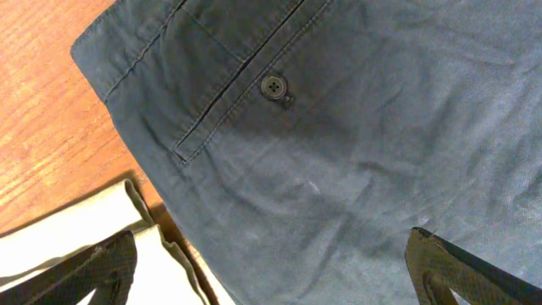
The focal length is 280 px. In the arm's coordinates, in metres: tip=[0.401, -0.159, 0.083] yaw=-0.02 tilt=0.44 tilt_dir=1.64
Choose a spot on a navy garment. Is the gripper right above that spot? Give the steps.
Navy garment: pixel (300, 185)
Where the gripper would land: (274, 210)
Gap right in the picture: about 0.016 m
Gap up in the picture: about 0.016 m
Picture right, in the arm's axes = (cos(yaw), sin(yaw)) = (cos(-0.02), sin(-0.02)) = (1.000, -0.020)
Picture up, in the arm's axes = (-sin(yaw), cos(yaw)) = (0.020, 1.000)
Move = gap right * picture right + gap up * picture up = 0.016 * (1.000, -0.020) + 0.016 * (0.020, 1.000) = (0.016, 0.016) m
Goal = tip + move = (0.401, -0.159) + (0.016, 0.016) = (0.417, -0.143) m
Distance to move = sqrt(0.016^2 + 0.016^2) = 0.023 m
Lined up (within 0.02 m)? 0.023 >= 0.02, so no
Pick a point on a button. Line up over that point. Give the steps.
Button: pixel (273, 83)
Where the gripper would land: (274, 210)
Gap right in the picture: about -0.001 m
Gap up in the picture: about 0.077 m
Picture right, in the arm's axes = (cos(yaw), sin(yaw)) = (cos(-0.02), sin(-0.02)) = (1.000, -0.020)
Picture up, in the arm's axes = (-sin(yaw), cos(yaw)) = (0.020, 1.000)
Move = gap right * picture right + gap up * picture up = -0.001 * (1.000, -0.020) + 0.077 * (0.020, 1.000) = (0.001, 0.077) m
Goal = tip + move = (0.401, -0.159) + (0.001, 0.077) = (0.402, -0.082) m
Distance to move = sqrt(0.001^2 + 0.077^2) = 0.077 m
Lined up to begin with (within 0.02 m)? 0.077 >= 0.02, so no
